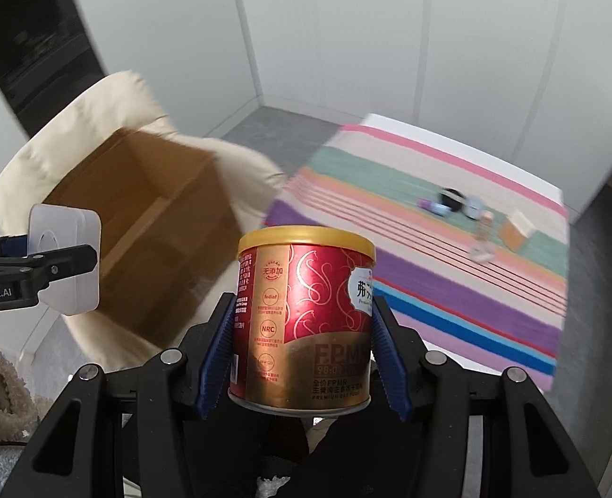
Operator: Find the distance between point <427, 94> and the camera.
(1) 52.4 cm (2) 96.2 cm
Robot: 2
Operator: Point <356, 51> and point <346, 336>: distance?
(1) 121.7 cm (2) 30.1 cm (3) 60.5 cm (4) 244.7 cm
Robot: 1
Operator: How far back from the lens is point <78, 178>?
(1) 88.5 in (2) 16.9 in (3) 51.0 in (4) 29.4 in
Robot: 2
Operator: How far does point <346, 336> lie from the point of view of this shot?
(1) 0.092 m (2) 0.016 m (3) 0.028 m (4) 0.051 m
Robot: 1
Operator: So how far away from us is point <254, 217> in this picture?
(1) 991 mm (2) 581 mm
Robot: 2
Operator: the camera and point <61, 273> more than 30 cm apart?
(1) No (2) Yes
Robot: 1
